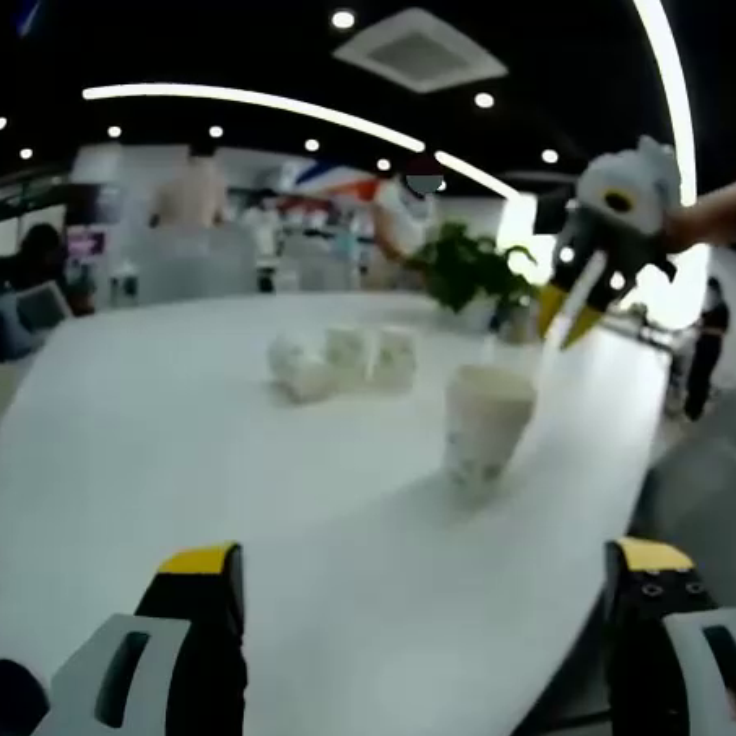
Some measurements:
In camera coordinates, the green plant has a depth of 833 mm.
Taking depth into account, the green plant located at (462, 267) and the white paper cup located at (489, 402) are 683 mm apart.
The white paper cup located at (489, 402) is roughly 58 mm across.
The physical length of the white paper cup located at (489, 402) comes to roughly 110 mm.
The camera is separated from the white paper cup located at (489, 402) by 243 mm.
